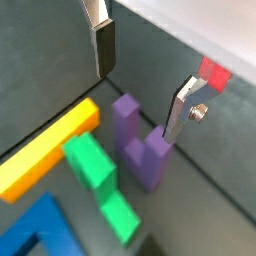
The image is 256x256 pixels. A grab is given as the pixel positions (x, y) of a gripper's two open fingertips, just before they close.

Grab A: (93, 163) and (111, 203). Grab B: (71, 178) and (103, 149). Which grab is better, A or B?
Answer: B

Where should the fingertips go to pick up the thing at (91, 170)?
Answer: [[89, 204], [118, 170]]

